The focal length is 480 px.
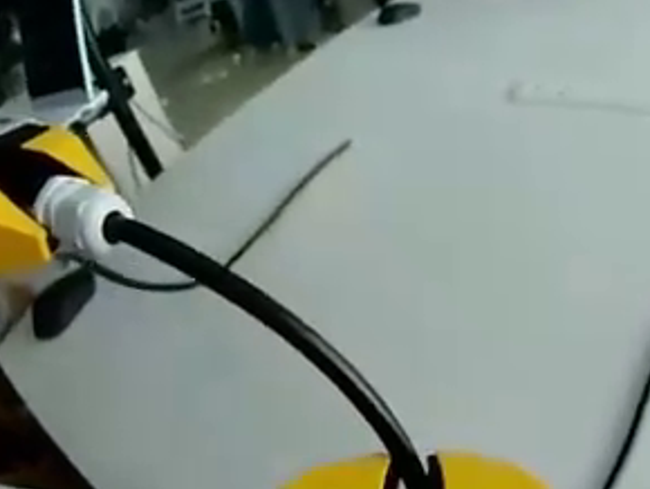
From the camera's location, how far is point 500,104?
0.53 m

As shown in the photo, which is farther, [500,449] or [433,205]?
[433,205]

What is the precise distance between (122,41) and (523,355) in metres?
5.44

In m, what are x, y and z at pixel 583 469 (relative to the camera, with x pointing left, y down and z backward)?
(-0.137, 0.127, -0.211)

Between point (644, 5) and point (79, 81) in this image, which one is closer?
point (79, 81)

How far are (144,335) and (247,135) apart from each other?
0.36 metres

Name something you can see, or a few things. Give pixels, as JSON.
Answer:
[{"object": "black cable", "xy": [285, 319]}]

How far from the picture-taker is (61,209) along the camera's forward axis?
0.12m

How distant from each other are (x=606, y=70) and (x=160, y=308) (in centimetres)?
61.4

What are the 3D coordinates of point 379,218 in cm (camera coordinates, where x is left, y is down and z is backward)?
(-5.1, -2.4, -43.7)

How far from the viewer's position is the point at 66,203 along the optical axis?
4.75 inches

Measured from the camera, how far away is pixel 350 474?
0.308 feet

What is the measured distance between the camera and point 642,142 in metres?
0.39

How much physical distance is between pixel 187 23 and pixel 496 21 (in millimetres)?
4472

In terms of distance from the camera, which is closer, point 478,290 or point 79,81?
point 478,290

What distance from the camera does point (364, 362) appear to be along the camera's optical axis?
0.32 metres

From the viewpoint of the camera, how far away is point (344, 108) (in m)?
0.65

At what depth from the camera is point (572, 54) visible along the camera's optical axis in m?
0.58
